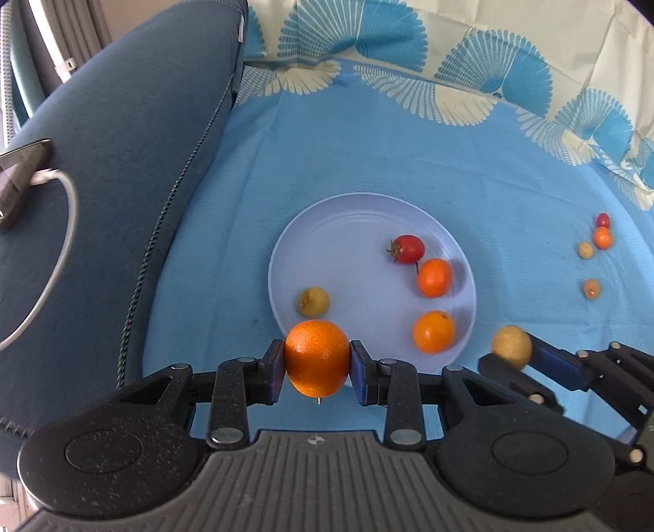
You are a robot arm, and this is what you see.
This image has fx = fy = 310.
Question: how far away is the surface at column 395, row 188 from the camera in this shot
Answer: 35.2cm.

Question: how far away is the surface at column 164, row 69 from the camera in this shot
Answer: 24.9cm.

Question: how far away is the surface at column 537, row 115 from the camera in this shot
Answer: 43.0cm.

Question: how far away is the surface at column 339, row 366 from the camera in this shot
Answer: 13.2cm.

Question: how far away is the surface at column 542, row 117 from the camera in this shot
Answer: 45.6cm.

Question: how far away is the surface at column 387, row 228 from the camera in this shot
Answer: 31.2cm.

